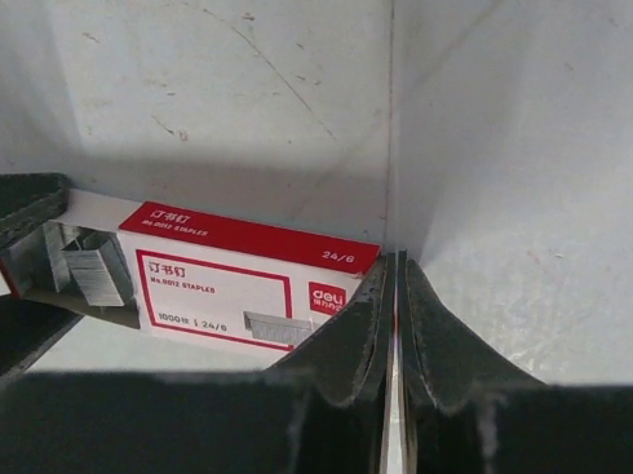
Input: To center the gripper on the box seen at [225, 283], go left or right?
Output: left
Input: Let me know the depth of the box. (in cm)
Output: around 14.7 cm
